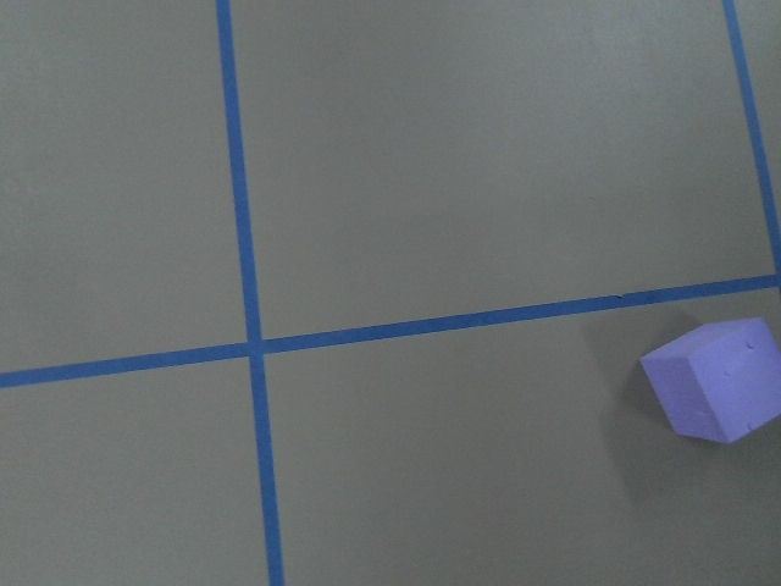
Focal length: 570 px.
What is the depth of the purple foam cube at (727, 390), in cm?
38.7
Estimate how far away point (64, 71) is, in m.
0.400
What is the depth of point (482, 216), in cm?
41.8
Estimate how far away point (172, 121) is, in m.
0.403
